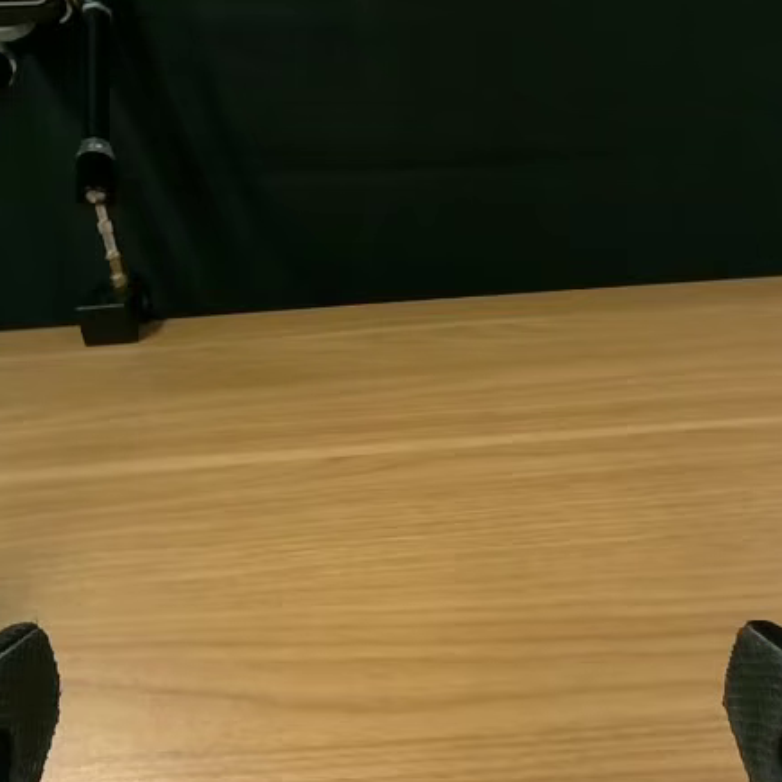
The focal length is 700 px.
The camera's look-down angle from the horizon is 29 deg.
